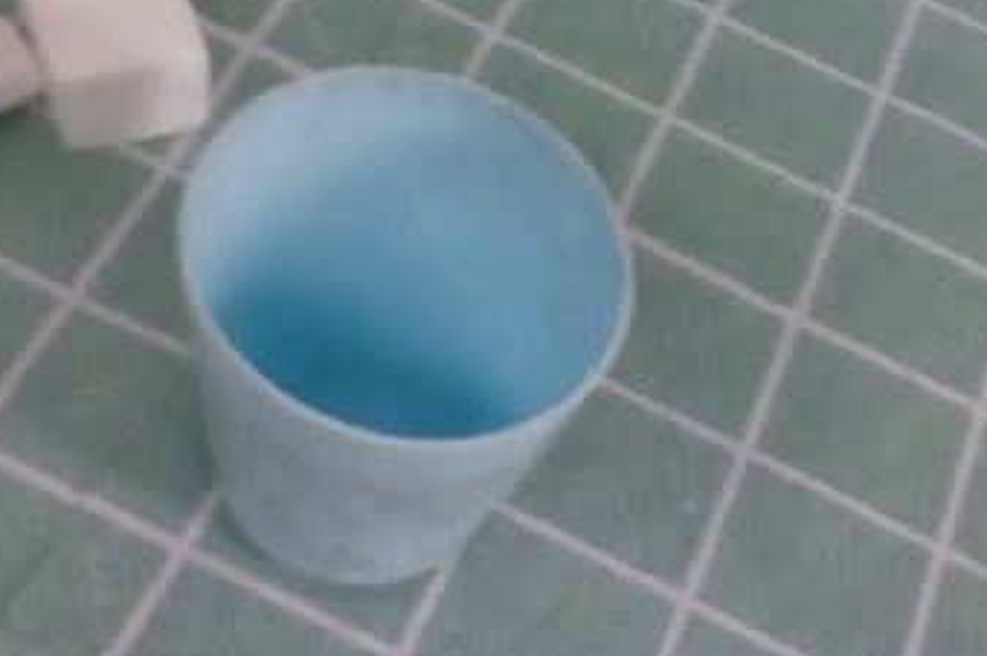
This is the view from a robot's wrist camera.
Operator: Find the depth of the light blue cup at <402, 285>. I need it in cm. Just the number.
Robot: 36.2
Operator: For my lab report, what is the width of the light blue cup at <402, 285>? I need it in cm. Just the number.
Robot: 7.6
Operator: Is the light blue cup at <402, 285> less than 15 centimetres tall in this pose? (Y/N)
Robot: Y.
